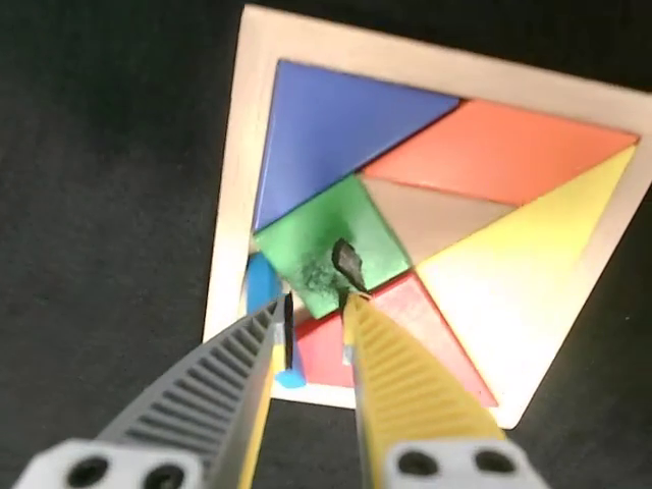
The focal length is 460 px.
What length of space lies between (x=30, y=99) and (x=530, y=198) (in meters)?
0.137

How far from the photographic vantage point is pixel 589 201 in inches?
5.20

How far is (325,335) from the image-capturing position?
149 millimetres

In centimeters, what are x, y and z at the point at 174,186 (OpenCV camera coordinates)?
(-4.1, -1.5, 13.5)

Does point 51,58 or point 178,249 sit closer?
point 51,58

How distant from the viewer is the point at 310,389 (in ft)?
0.527

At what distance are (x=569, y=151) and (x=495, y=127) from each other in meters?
0.022

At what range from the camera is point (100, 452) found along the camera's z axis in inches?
2.80

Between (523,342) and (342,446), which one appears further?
(342,446)

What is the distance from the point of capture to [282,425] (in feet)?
0.591

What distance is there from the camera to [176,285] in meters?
0.151

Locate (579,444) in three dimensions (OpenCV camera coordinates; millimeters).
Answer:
(105, 82, 185)

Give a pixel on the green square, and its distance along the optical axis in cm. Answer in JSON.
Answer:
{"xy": [311, 239], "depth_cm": 13.5}

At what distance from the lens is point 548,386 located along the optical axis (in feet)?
0.553

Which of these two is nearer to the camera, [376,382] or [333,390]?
[376,382]

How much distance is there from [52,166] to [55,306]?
50mm

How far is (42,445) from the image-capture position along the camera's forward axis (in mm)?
185

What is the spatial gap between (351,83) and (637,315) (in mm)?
126
